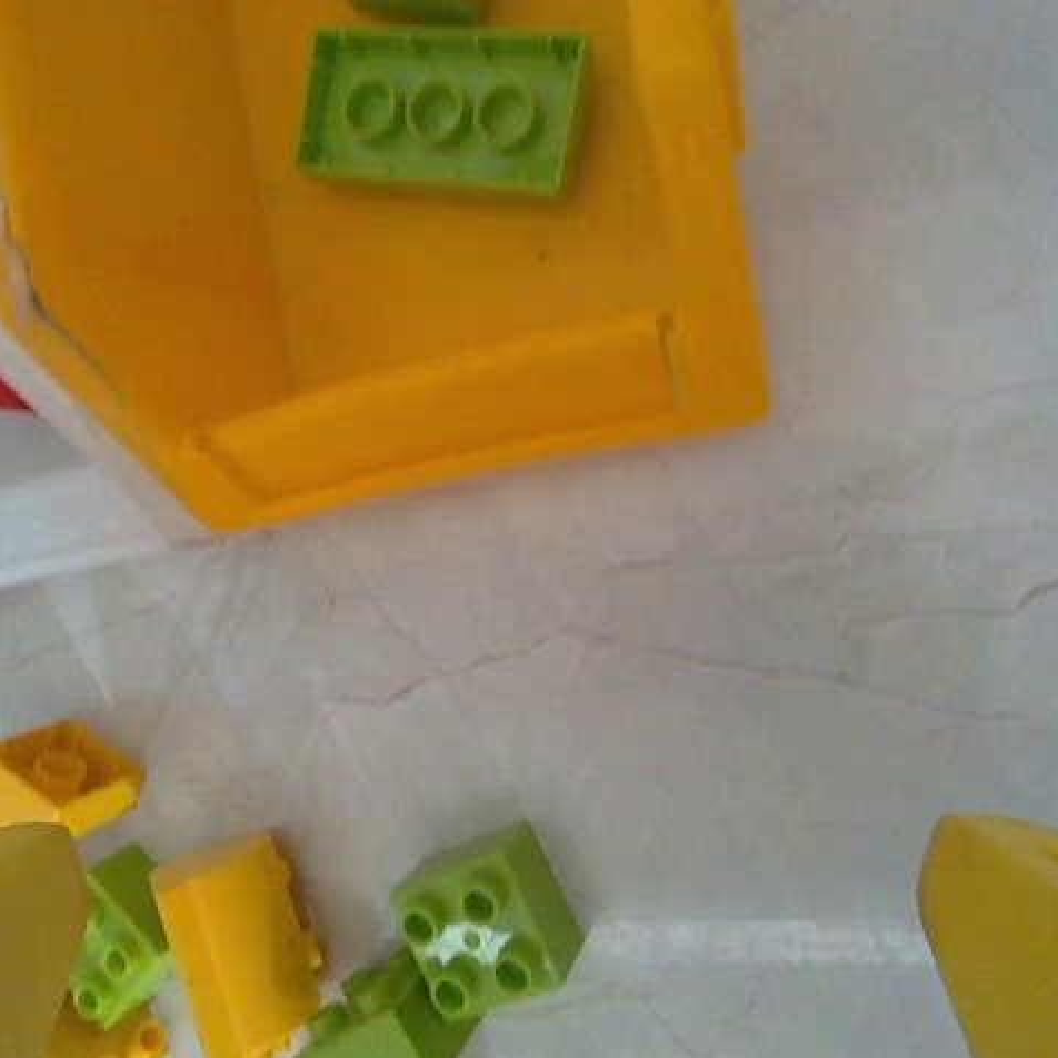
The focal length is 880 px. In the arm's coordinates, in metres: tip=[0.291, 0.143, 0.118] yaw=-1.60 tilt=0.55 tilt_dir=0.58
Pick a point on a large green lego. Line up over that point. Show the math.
Large green lego: pixel (123, 967)
Spot straight below the gripper: (658, 687)
Offset right in the image ≈ -0.138 m
Offset up in the image ≈ -0.078 m
Image right, in the arm's axes = (cos(yaw), sin(yaw)) = (cos(-1.60), sin(-1.60)) = (-0.029, -1.000)
Image up, in the arm's axes = (-sin(yaw), cos(yaw)) = (1.000, -0.029)
Move = offset right · image right + offset up · image up = -0.138 · (-0.029, -1.000) + (-0.078) · (1.000, -0.029) = (-0.074, 0.140) m
New position = tip + move = (0.291, 0.143) + (-0.074, 0.140) = (0.217, 0.283) m
Length of the move = √((-0.074)² + 0.140²) = 0.158 m
Already lined up (within 0.02 m)? 0.158 ≥ 0.02, so no
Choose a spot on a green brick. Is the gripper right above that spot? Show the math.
Green brick: pixel (423, 110)
Spot straight below the gripper: (658, 687)
Offset right in the image ≈ -0.048 m
Offset up in the image ≈ 0.128 m
Image right, in the arm's axes = (cos(yaw), sin(yaw)) = (cos(-1.60), sin(-1.60)) = (-0.029, -1.000)
Image up, in the arm's axes = (-sin(yaw), cos(yaw)) = (1.000, -0.029)
Move = offset right · image right + offset up · image up = -0.048 · (-0.029, -1.000) + 0.128 · (1.000, -0.029) = (0.129, 0.044) m
New position = tip + move = (0.291, 0.143) + (0.129, 0.044) = (0.420, 0.187) m
Length of the move = √(0.129² + 0.044²) = 0.136 m
Lined up (within 0.02 m)? 0.136 ≥ 0.02, so no
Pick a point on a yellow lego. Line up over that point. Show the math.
Yellow lego: pixel (241, 943)
Spot straight below the gripper: (658, 687)
Offset right in the image ≈ -0.094 m
Offset up in the image ≈ -0.062 m
Image right, in the arm's axes = (cos(yaw), sin(yaw)) = (cos(-1.60), sin(-1.60)) = (-0.029, -1.000)
Image up, in the arm's axes = (-sin(yaw), cos(yaw)) = (1.000, -0.029)
Move = offset right · image right + offset up · image up = -0.094 · (-0.029, -1.000) + (-0.062) · (1.000, -0.029) = (-0.059, 0.096) m
New position = tip + move = (0.291, 0.143) + (-0.059, 0.096) = (0.232, 0.239) m
Length of the move = √((-0.059)² + 0.096²) = 0.113 m
Already lined up (within 0.02 m)? 0.113 ≥ 0.02, so no
